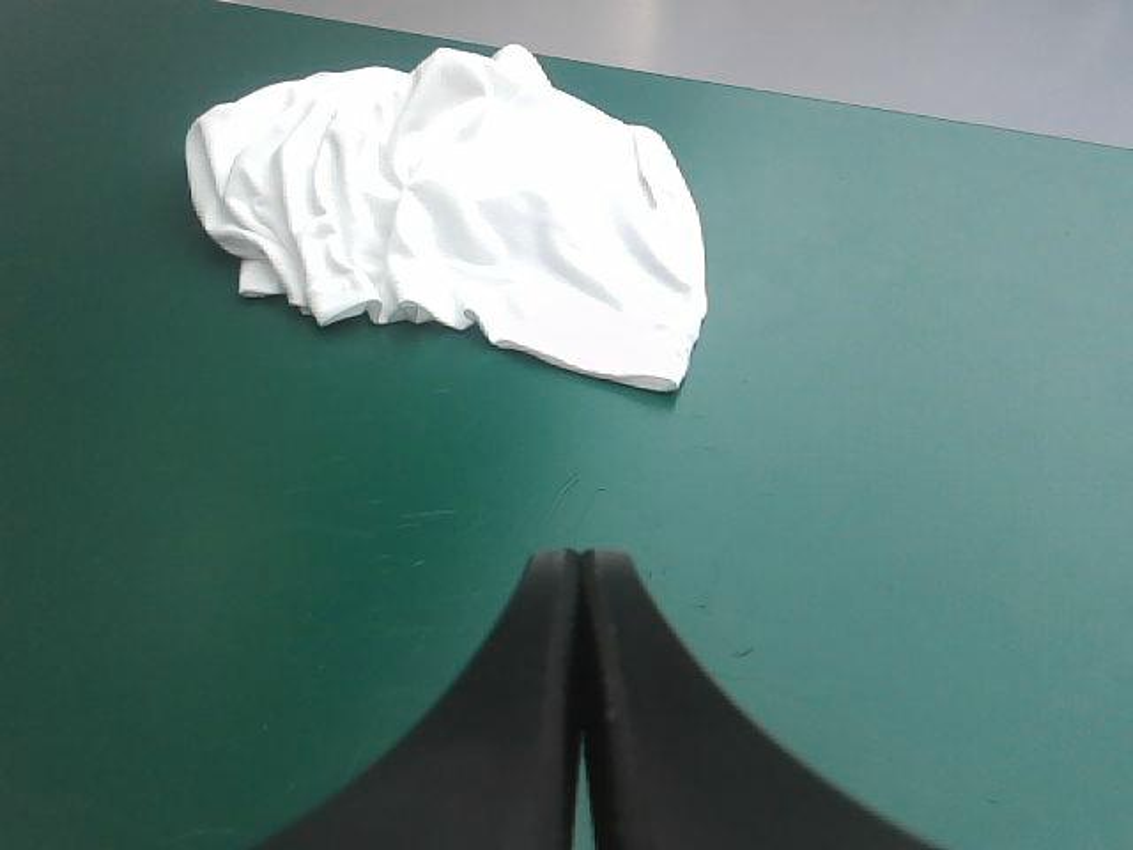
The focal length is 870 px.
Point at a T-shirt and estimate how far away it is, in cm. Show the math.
Location: (478, 213)
Opposite edges: (184, 139), (703, 242)
Size in pixels = sqrt((703 - 184)^2 + (242 - 139)^2) = 529 px
Actual size ≈ 31.3 cm
Distance = focal length * actual size / size in pixels = 870 * 31.3 / 529 = 51.5 cm
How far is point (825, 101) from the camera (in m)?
0.715
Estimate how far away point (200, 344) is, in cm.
43.8
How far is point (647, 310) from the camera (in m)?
0.479
